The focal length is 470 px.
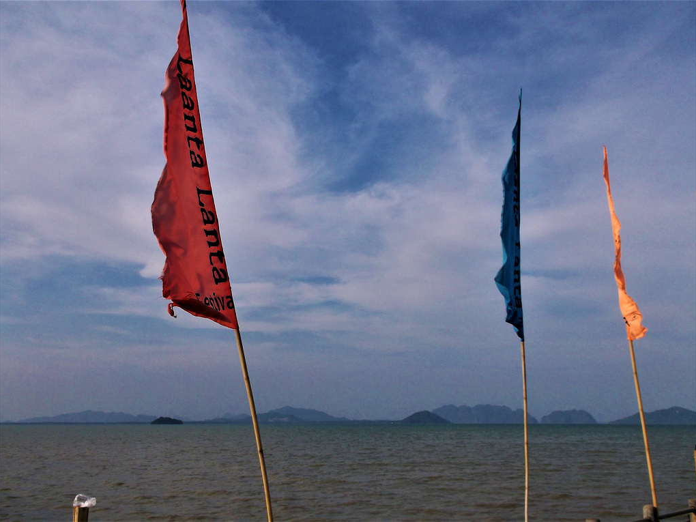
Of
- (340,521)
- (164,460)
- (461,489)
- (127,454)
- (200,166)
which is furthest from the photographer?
(127,454)

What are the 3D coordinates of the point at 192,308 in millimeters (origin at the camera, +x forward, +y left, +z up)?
(5051, 1659, -509)

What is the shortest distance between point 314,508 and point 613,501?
11.8 meters

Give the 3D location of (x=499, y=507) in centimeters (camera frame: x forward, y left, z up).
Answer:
(1780, -569, -927)

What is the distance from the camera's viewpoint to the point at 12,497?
21687mm

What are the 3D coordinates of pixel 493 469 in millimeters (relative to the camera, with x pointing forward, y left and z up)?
(29691, -9141, -13061)

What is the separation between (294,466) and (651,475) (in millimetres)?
28858

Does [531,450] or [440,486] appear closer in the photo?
[440,486]

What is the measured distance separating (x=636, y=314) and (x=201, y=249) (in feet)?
25.3

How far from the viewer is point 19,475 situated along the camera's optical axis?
29.2 m

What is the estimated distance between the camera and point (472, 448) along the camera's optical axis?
49411 mm

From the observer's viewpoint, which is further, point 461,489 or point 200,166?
point 461,489

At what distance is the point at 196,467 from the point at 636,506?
26940 mm

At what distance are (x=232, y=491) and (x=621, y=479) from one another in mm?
20140

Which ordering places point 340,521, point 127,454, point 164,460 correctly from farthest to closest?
point 127,454 → point 164,460 → point 340,521

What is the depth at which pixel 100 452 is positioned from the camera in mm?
49030

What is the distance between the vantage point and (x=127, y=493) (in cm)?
2252

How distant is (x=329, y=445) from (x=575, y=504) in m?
44.3

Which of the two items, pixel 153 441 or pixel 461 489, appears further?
pixel 153 441

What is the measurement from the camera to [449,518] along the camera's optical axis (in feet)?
52.8

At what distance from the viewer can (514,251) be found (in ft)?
25.2

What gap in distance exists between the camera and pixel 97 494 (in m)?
23.0

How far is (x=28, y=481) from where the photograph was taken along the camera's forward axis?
26765 millimetres
